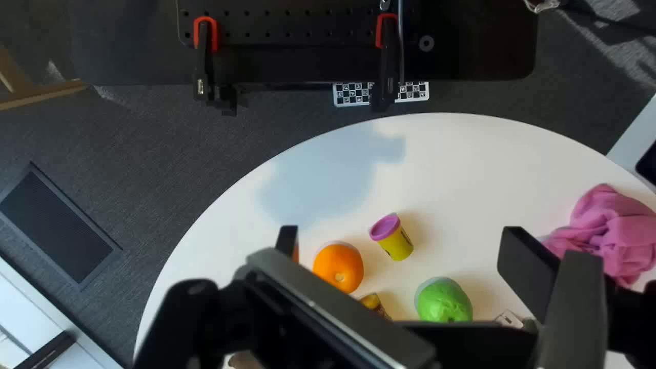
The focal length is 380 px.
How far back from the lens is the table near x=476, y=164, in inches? 21.9 inches
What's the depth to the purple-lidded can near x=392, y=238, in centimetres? 53.5 centimetres
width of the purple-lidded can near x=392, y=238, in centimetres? 4.1 centimetres
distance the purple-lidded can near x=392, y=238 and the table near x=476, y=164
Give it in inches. 6.5 inches
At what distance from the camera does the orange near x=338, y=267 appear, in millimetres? 538 millimetres
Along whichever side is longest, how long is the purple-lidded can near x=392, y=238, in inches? 2.7 inches
